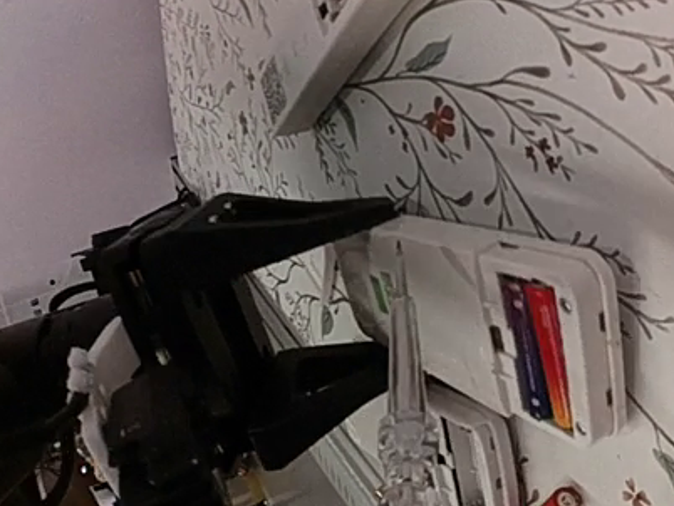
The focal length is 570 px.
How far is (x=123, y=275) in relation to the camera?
0.633 feet

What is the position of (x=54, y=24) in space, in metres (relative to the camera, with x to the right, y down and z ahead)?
(-0.366, -0.289, 0.636)

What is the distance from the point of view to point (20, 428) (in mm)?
190

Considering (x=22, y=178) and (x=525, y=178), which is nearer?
(x=525, y=178)

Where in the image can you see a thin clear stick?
(399,423)

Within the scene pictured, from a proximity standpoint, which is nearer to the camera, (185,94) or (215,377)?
(215,377)

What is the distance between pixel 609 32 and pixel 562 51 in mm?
16

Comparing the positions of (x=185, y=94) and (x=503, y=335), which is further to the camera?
(x=185, y=94)

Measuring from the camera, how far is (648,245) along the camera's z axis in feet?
0.390

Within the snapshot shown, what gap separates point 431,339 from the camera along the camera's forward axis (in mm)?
185

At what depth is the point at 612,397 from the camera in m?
0.128

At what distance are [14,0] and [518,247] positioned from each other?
2.368 ft

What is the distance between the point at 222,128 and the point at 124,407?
355 millimetres

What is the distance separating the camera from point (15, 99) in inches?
25.76

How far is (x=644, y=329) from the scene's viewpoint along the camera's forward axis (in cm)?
12.5

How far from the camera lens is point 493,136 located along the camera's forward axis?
0.161 m

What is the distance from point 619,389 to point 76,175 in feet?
2.468

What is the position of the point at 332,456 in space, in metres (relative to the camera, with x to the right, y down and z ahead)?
(-0.005, 0.148, 0.401)
